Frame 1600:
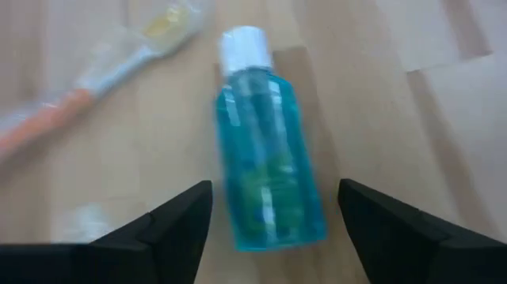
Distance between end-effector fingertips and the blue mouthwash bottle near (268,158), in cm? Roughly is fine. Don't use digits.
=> Two centimetres
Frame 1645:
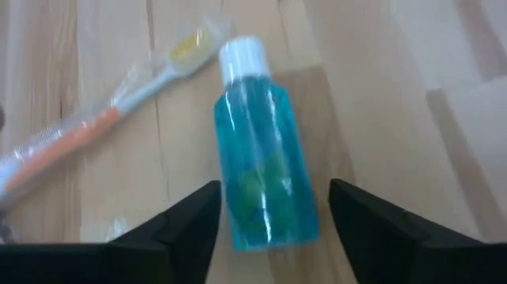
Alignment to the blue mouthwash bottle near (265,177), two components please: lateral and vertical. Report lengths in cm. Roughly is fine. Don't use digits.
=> Left by one centimetre, up by one centimetre
